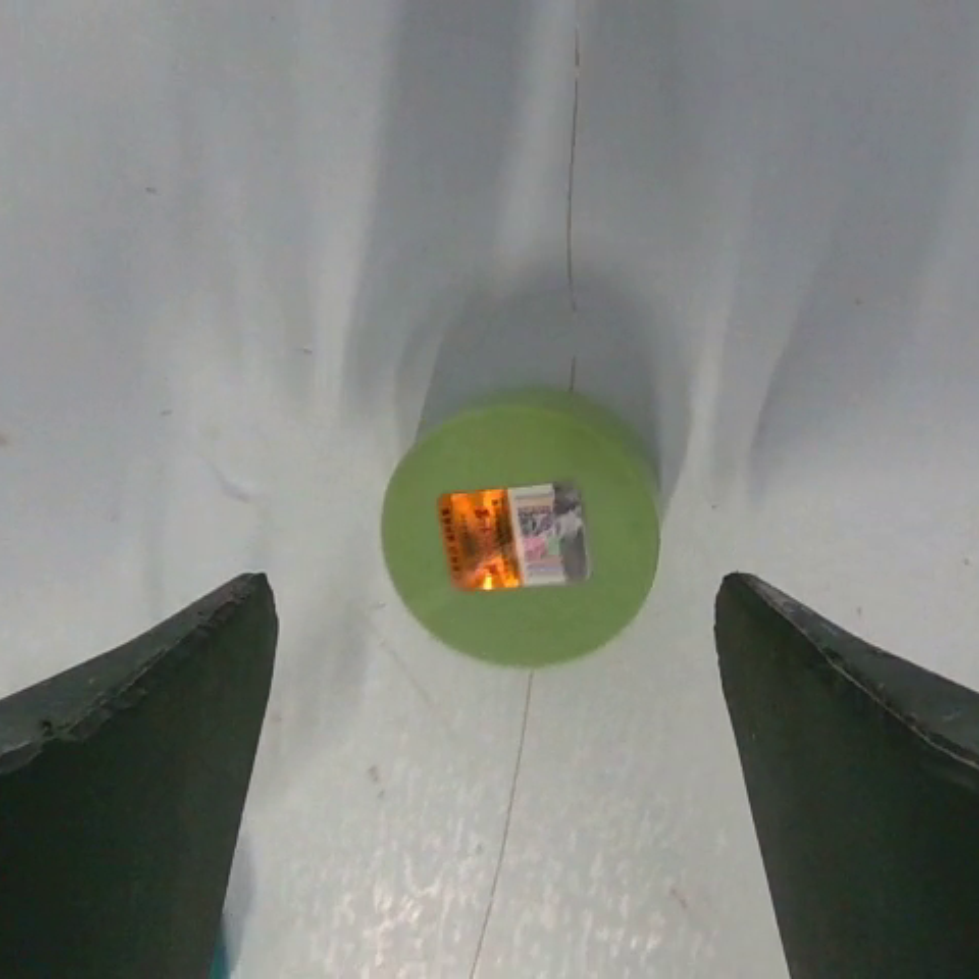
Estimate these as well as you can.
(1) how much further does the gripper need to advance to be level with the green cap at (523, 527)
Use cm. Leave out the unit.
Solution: 1.1
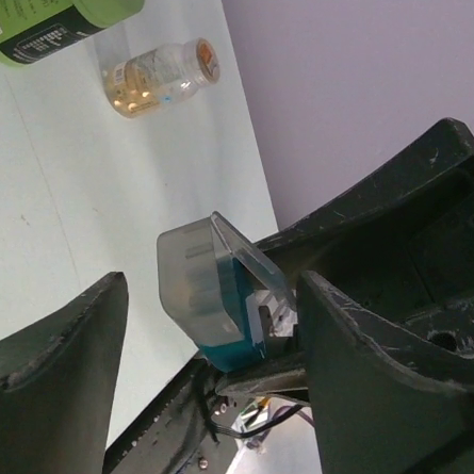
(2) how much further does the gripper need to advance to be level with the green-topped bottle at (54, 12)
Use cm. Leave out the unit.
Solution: 19.2
